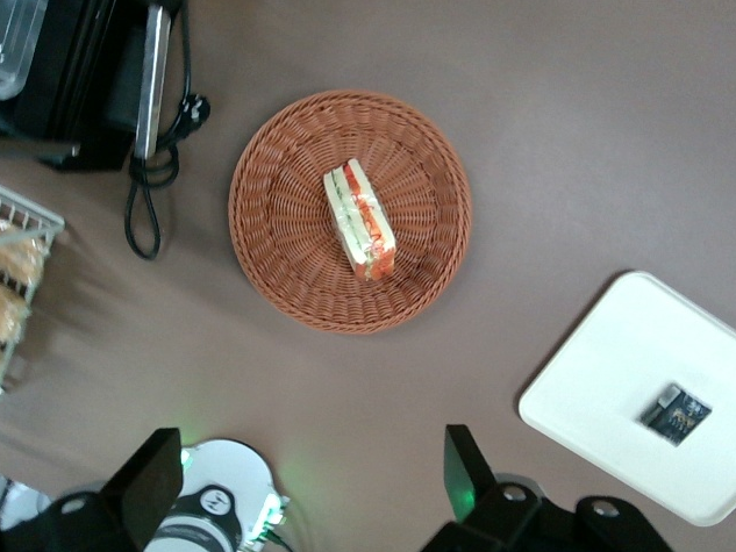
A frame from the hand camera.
Query: distance from camera to the spot at pixel 327,164, in metres?
Result: 0.571 metres.
Query: distance from camera to the spot at pixel 577,84, in metres?
Result: 0.545 metres.
Query: distance from camera to the spot at pixel 286,207, in metres?
Result: 0.585 metres.
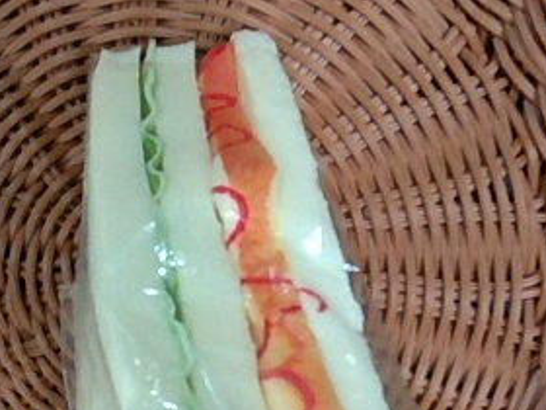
Query: distance from camera to the spot at pixel 252,34, in metres?
Result: 0.194 metres.
Query: distance from camera to the spot at pixel 10,266, in metres?
Result: 0.221 metres.
Query: distance from camera to the spot at pixel 357,229, in metres?
Result: 0.215 metres.
